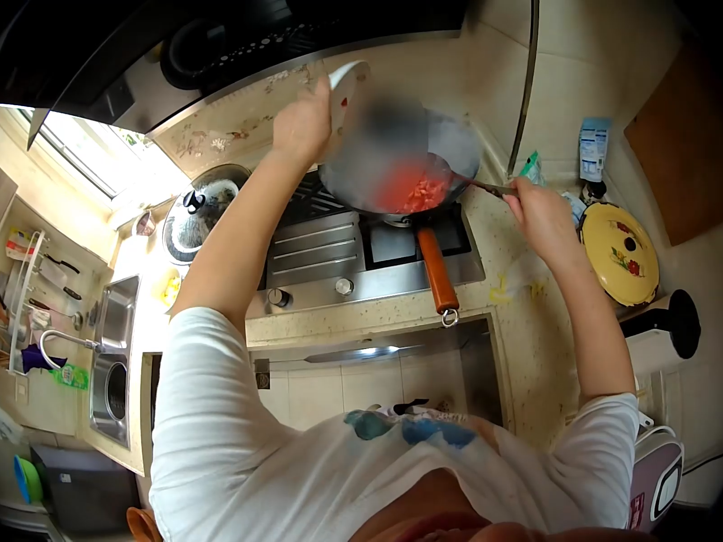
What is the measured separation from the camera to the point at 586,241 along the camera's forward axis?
0.42 meters

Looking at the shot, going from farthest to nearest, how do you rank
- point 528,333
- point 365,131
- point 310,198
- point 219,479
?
point 310,198 > point 365,131 > point 528,333 > point 219,479

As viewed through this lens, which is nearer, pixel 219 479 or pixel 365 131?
pixel 219 479

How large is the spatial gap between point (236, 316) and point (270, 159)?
0.598 feet

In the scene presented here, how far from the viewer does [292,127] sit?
301 mm

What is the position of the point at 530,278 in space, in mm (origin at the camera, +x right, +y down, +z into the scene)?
(373, 15, 533)

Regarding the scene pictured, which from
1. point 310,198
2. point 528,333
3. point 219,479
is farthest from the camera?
point 310,198

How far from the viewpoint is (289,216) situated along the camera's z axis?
75.7cm

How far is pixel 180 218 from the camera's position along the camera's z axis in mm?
608

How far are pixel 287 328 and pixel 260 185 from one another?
16.27 inches

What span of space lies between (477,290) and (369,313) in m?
0.24

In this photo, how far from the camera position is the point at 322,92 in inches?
11.79

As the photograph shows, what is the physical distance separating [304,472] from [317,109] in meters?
0.38

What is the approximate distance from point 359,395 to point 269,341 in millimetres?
839

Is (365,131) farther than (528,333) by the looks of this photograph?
Yes

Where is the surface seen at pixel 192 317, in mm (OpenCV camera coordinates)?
(-155, 42, 219)

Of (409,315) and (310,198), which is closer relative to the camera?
(409,315)

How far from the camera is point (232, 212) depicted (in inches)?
10.63

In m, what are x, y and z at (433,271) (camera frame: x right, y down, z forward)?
(0.100, 0.001, 0.377)

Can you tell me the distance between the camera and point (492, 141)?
63.1 cm

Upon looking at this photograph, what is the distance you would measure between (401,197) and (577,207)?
1.621ft

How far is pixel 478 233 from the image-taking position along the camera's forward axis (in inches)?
24.40

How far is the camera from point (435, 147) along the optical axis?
491mm
